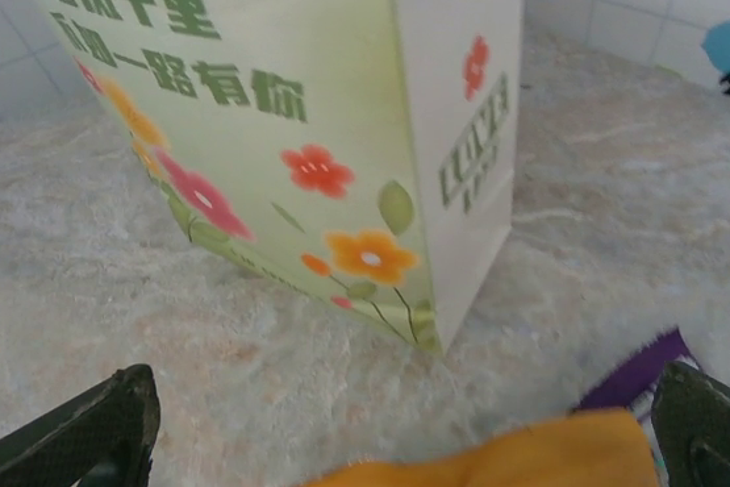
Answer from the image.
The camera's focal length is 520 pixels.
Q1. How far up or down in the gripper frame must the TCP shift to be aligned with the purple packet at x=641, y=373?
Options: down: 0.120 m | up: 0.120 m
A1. down: 0.120 m

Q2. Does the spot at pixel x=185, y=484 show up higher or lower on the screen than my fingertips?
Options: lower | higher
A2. lower

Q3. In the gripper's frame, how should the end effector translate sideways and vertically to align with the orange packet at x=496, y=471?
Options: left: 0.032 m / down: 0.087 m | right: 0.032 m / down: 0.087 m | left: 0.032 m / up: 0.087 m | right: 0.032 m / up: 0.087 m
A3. right: 0.032 m / down: 0.087 m

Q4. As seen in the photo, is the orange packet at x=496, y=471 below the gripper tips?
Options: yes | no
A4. yes

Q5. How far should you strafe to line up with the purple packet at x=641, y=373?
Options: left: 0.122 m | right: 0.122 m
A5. right: 0.122 m

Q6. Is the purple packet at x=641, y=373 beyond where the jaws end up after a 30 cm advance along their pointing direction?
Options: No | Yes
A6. No

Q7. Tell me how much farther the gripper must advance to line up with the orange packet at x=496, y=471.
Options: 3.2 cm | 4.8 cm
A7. 4.8 cm

